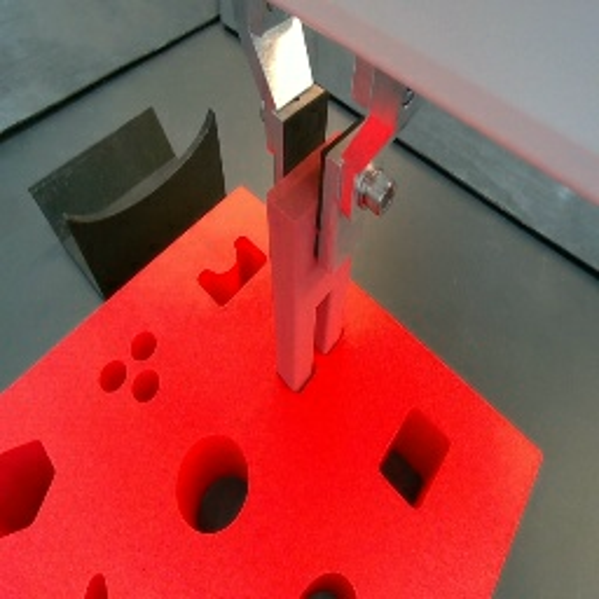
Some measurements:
The depth of the surface at (197,246) exceeds that of the surface at (267,536) by 8.0 centimeters.
The depth of the surface at (335,361) exceeds that of the surface at (448,525) by 3.9 centimeters.
The depth of the surface at (197,469) exceeds that of the surface at (366,551) by 3.2 centimeters.
The surface at (134,40) has a depth from the camera of 43.4 centimeters.
The actual distance between the surface at (267,536) and the surface at (448,525) is close to 8.3 centimeters.
